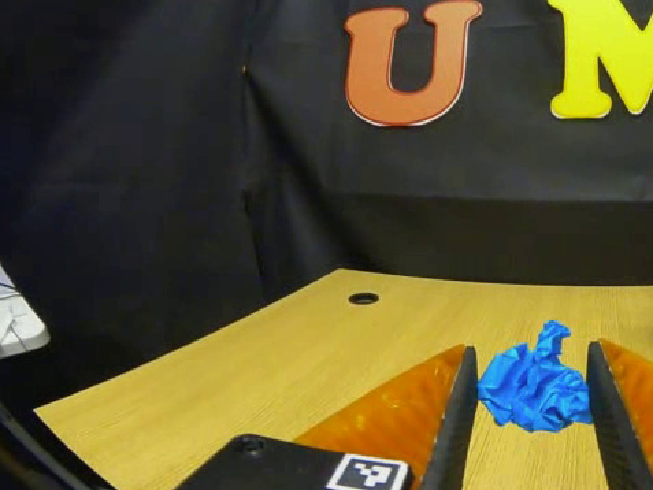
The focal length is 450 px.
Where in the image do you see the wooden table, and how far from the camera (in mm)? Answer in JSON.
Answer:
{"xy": [304, 355], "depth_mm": 575}

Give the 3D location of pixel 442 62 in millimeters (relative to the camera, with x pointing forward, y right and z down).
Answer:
(734, 200, -388)

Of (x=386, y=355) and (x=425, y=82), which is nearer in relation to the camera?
(x=386, y=355)

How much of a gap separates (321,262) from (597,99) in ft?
2.254

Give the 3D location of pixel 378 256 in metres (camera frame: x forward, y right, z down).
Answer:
(0.891, 0.105, 0.026)

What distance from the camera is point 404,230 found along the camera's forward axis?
837 millimetres

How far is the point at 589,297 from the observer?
2.017ft

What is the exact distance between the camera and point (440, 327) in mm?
605

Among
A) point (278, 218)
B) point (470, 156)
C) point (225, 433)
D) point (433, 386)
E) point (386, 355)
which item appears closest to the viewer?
point (433, 386)

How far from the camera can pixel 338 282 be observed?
85.8 centimetres

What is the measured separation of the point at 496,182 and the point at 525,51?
0.926 ft

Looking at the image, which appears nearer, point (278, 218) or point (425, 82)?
point (425, 82)

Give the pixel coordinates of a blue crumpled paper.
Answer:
(534, 382)

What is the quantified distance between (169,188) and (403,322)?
56.9cm

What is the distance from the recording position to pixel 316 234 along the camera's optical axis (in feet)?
3.201

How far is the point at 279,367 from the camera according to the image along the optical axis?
54.7 cm

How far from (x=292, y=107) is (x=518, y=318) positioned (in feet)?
2.145

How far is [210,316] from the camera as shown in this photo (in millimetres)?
994

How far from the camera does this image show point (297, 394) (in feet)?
1.576
